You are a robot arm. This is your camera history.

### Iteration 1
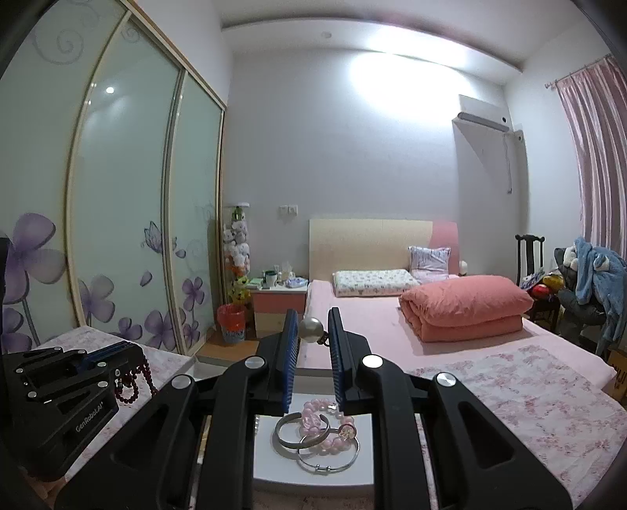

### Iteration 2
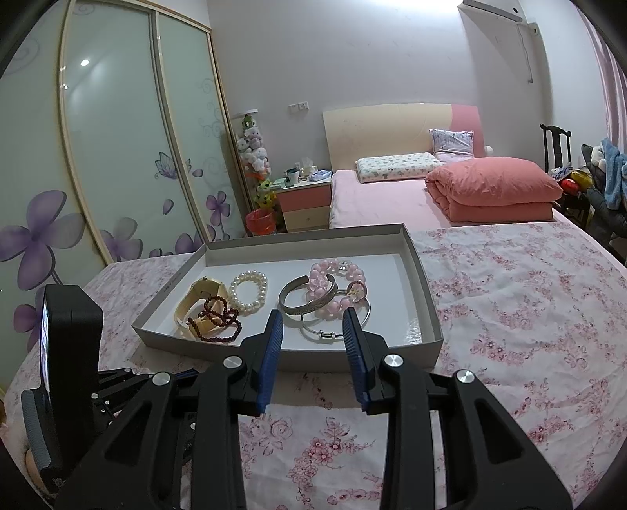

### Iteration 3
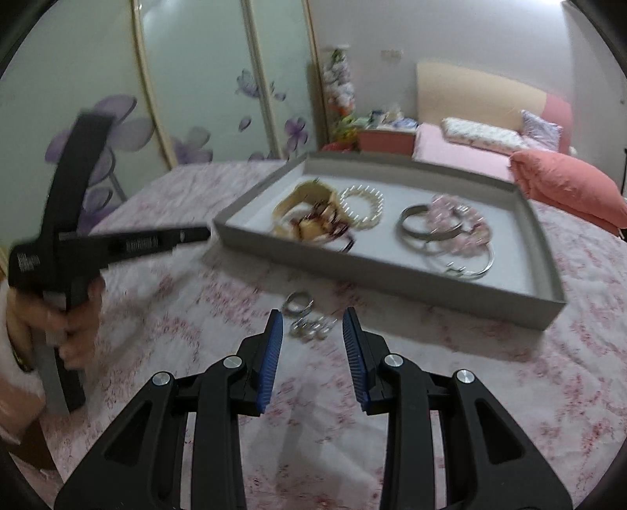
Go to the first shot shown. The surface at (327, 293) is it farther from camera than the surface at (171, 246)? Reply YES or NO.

YES


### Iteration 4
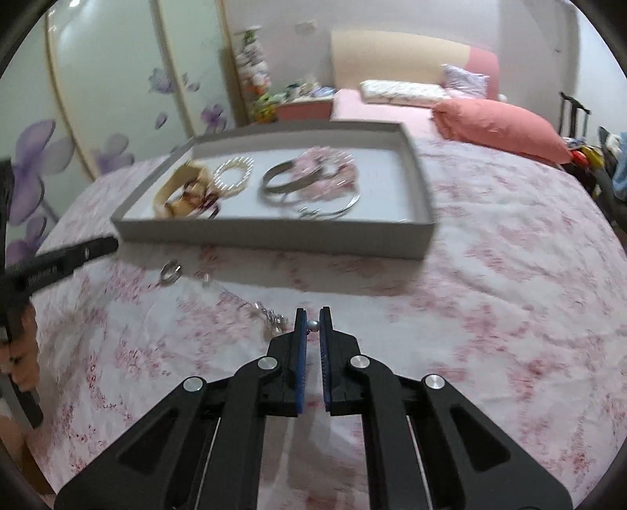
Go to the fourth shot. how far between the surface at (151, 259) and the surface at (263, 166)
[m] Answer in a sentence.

My estimate is 0.17 m.

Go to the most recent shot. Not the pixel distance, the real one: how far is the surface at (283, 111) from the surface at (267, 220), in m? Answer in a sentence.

They're about 1.87 m apart.

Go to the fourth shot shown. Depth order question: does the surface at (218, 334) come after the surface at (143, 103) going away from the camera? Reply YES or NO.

NO

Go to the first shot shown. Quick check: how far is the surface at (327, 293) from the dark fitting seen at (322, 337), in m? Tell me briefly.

1.73 m or so.

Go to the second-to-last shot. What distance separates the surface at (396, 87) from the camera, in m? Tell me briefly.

Maybe 1.60 m.

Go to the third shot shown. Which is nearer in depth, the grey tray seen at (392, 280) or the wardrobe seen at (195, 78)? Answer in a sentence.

The nearer one is the grey tray.

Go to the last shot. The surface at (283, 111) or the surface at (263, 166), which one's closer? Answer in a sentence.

That's the surface at (263, 166).

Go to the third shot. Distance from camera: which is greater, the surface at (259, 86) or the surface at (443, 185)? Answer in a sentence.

The surface at (259, 86) is further.

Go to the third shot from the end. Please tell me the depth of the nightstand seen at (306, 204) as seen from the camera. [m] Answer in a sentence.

It's about 1.95 m away.

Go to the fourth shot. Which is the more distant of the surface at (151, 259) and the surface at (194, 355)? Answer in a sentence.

I think the surface at (151, 259).

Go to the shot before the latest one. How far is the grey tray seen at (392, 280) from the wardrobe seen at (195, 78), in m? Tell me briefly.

~1.28 m

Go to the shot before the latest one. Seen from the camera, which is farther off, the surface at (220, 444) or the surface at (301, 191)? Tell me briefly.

The surface at (301, 191), I'd say.

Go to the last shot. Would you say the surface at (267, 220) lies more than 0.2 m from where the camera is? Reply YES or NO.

NO

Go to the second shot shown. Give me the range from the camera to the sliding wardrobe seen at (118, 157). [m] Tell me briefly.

0.86 m from the camera.

